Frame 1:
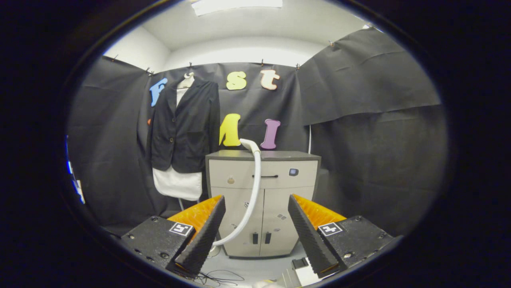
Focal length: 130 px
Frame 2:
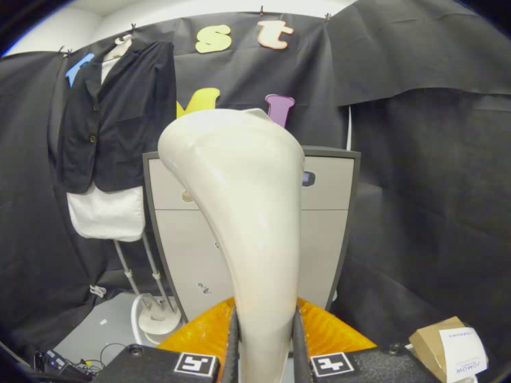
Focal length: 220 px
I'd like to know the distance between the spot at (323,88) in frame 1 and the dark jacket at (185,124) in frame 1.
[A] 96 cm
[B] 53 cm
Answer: A
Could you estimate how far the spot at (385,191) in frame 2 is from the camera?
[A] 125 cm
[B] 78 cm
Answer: B
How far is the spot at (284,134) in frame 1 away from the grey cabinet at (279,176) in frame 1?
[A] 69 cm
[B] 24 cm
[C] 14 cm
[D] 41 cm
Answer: A
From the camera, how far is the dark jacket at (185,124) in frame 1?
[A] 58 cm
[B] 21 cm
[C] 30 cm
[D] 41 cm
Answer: A
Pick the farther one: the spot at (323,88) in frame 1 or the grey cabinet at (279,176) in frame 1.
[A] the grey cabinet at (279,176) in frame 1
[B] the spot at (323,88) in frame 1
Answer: B
